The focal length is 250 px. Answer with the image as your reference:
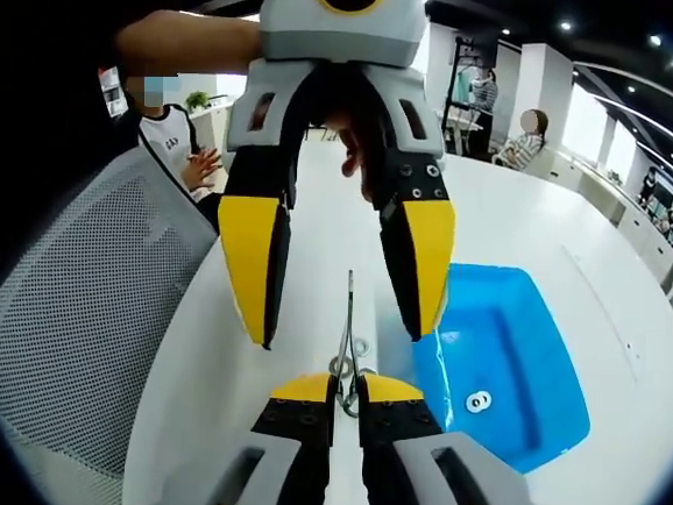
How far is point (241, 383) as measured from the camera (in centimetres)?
15.7

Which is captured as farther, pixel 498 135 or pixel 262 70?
pixel 498 135

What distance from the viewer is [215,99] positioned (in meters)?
3.154

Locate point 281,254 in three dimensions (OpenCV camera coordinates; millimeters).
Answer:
(-19, 0, 82)

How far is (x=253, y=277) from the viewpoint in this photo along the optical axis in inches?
2.91

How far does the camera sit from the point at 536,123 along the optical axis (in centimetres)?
130.9

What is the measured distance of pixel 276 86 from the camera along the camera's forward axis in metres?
0.087

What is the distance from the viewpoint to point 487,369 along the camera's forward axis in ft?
0.529

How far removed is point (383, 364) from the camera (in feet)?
0.572

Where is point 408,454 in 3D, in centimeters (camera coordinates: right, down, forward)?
(1.8, 5.2, 4.6)

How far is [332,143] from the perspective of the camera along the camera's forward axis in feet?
2.146

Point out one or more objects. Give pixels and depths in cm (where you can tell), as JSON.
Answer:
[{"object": "container", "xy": [523, 331], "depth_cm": 16.8}, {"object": "tweezers", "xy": [348, 318]}]

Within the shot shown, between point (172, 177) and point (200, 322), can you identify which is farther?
point (172, 177)

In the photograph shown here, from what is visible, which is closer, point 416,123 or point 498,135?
point 416,123

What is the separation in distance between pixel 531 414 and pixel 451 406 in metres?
0.080

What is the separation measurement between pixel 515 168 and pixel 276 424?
7.239 ft

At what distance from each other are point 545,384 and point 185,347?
306 mm

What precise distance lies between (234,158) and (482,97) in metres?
2.073
